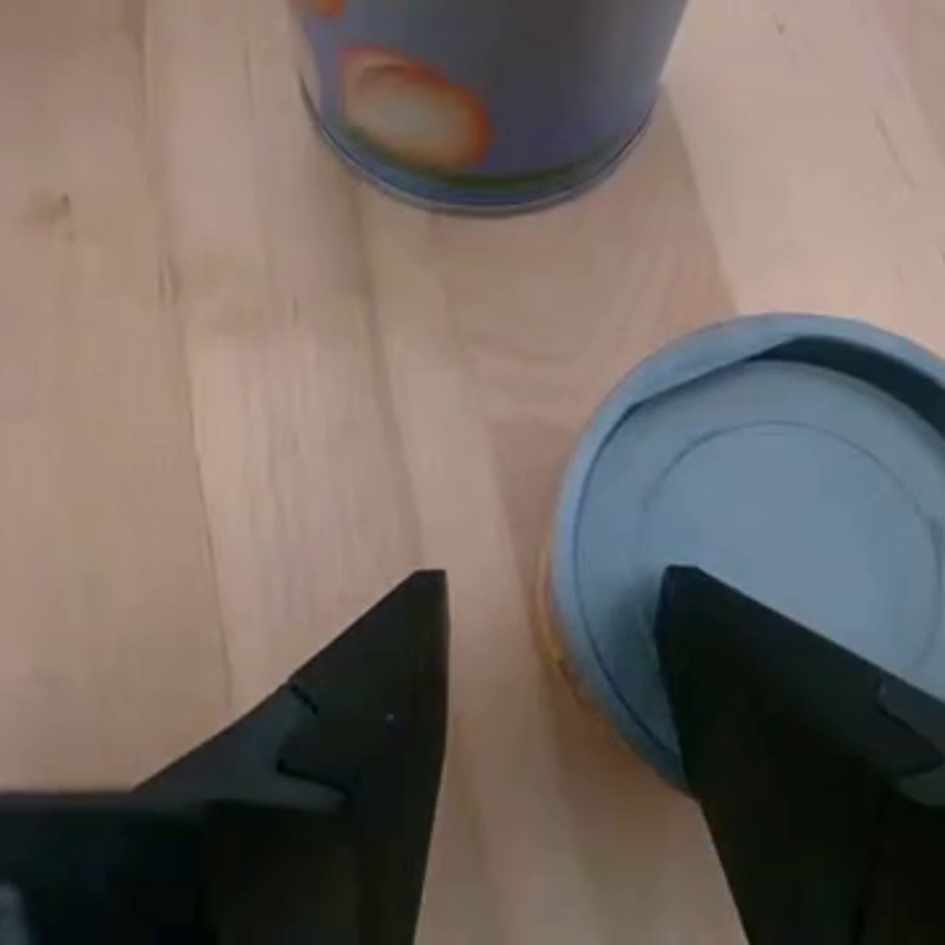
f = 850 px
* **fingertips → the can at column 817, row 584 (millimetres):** 33
